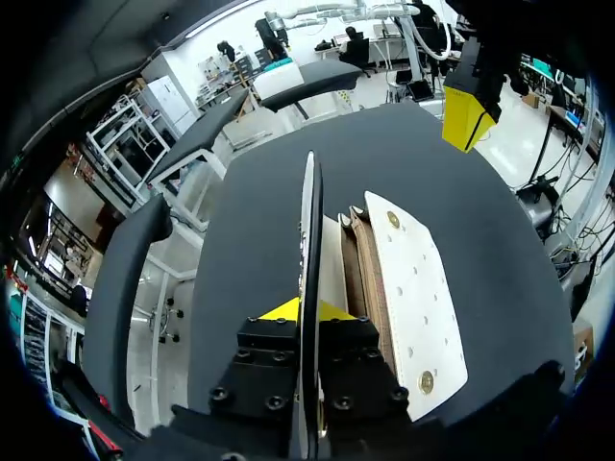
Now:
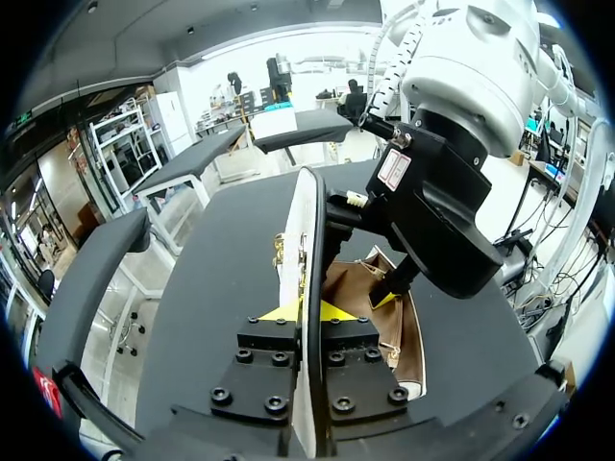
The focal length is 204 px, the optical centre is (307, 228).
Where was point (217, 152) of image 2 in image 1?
[224, 121]
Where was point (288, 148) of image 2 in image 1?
[298, 102]
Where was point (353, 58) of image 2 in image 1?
[349, 3]
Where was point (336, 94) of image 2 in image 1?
[336, 43]
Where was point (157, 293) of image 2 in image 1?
[189, 274]
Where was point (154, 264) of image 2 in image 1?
[181, 245]
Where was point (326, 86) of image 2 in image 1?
[323, 38]
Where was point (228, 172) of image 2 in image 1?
[239, 138]
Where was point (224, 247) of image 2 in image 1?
[251, 218]
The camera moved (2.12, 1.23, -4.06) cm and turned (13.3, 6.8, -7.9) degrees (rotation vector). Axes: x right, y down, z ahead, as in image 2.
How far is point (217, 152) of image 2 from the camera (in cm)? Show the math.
Match in image 1: (224, 121)
Lens distortion: too large to triangulate
Depth by eye ≈ 155.3 cm
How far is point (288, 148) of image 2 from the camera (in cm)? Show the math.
Match in image 1: (298, 102)
Lens distortion: too large to triangulate
Depth by eye ≈ 146.8 cm
